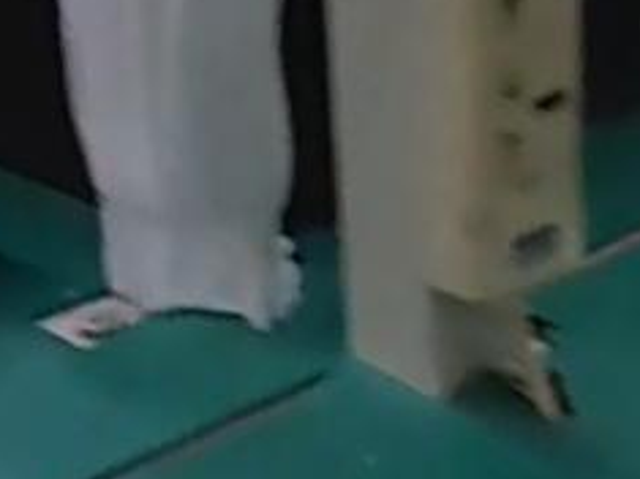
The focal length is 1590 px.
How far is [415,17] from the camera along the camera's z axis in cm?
45.2

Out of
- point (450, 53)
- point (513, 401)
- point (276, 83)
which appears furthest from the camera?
point (276, 83)

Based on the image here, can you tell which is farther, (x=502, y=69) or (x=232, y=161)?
(x=232, y=161)

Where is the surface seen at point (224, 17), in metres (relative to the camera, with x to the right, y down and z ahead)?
(-0.032, -0.073, 0.521)

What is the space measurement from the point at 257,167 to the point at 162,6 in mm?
72

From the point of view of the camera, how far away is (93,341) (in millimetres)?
565

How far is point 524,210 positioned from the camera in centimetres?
46.6

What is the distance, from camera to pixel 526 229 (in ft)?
1.54

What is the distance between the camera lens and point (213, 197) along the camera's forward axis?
0.54 m

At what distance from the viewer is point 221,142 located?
1.762 ft

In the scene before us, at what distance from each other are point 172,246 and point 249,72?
66mm

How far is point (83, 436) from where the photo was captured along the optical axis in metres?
0.55

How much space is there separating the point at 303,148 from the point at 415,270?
0.343 feet

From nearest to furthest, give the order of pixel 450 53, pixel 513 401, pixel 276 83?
1. pixel 450 53
2. pixel 513 401
3. pixel 276 83

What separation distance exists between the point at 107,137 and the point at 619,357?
0.19m

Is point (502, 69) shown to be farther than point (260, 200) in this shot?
No

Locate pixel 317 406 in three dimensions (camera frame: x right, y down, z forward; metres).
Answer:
(-0.001, 0.052, 0.499)

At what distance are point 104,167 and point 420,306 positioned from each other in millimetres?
140

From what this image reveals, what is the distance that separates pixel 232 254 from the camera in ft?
1.83

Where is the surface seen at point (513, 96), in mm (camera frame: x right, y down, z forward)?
(55, -41, 449)

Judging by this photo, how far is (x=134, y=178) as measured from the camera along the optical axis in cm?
54.4

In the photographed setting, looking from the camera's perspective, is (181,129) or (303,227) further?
(303,227)
